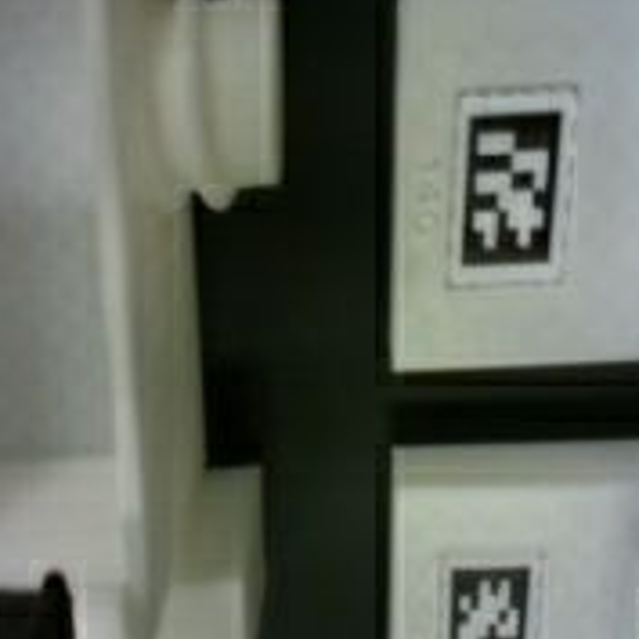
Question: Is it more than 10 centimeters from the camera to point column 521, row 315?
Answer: yep

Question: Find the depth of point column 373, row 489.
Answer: 16 centimeters

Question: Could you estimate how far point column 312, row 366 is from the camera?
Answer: 15 centimeters

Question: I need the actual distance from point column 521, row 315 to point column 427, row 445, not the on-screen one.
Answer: 3 centimeters

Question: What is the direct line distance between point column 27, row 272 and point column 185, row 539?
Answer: 6 centimeters

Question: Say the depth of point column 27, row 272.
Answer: 15 centimeters

